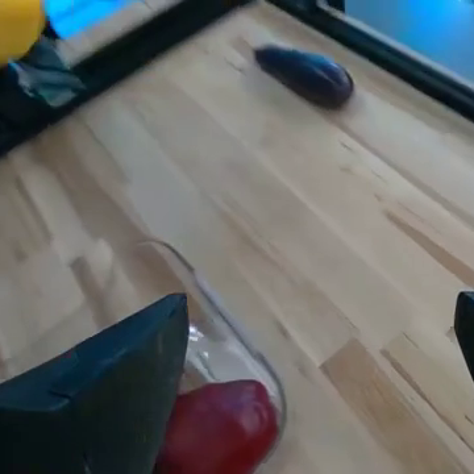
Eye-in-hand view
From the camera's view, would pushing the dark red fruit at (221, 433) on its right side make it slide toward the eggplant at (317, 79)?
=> no
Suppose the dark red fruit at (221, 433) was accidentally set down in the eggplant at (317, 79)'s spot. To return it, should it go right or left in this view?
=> left
